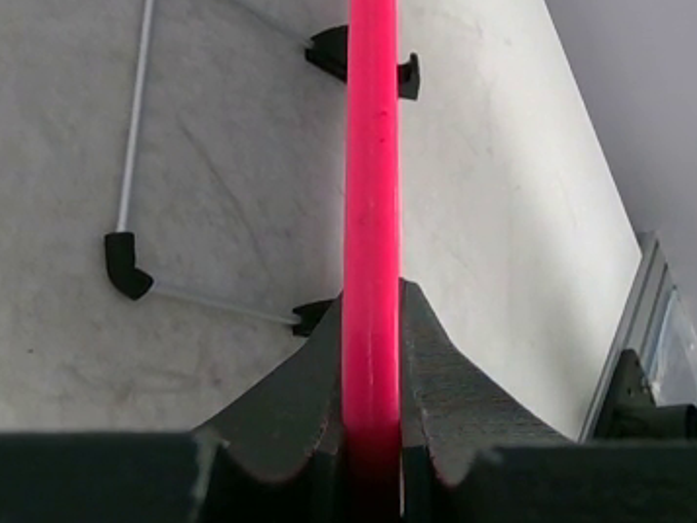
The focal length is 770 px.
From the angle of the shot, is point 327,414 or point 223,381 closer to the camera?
point 327,414

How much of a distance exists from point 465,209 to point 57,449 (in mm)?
476

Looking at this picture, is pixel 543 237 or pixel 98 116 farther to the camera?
pixel 543 237

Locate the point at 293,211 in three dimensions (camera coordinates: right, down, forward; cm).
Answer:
(-2.6, -2.4, 36.7)

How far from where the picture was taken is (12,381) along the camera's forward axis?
0.25m

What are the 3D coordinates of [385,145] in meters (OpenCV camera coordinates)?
(0.005, -0.015, 0.099)

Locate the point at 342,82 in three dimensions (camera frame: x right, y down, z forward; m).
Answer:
(-0.003, -0.098, 0.417)

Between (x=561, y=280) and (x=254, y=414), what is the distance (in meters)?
0.56

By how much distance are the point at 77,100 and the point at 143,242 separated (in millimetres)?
58

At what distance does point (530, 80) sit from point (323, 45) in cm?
30.0

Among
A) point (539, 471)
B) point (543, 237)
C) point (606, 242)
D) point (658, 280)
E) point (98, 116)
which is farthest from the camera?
point (658, 280)

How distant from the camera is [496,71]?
0.59 meters

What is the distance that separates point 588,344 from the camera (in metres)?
0.64

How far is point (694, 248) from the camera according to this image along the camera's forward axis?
829 mm

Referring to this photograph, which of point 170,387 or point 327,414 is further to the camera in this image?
point 170,387

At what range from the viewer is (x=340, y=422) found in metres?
0.09

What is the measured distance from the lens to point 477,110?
1.790ft

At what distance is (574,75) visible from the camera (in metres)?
0.80

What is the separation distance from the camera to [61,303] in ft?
0.87

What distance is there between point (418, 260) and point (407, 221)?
0.078ft

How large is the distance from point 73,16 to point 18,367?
0.13 meters

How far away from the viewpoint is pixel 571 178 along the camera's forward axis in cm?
67.9

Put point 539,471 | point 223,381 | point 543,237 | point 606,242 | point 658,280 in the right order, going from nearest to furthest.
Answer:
point 539,471
point 223,381
point 543,237
point 606,242
point 658,280
